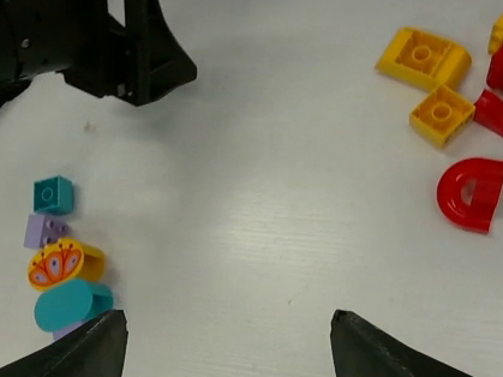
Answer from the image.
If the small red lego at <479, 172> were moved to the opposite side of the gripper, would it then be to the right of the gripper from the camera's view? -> no
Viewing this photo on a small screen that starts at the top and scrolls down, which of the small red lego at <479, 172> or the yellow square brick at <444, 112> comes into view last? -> the small red lego
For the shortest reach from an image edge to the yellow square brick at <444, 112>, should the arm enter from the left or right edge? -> right
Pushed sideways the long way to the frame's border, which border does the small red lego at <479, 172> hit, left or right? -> left
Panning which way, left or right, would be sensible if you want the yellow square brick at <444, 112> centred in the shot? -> right
